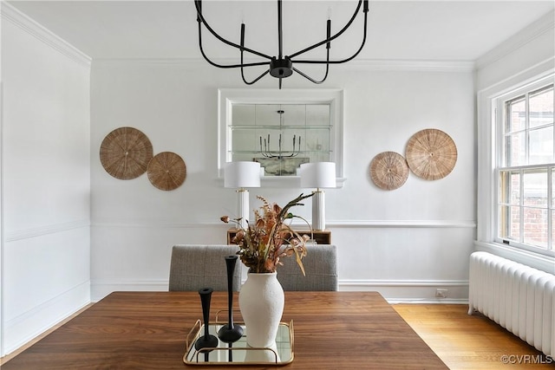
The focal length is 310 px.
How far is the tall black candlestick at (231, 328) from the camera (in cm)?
110.7
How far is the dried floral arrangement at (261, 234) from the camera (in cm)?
105.2
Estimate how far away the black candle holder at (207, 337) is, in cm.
103.8
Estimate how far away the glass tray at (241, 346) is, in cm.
100.1
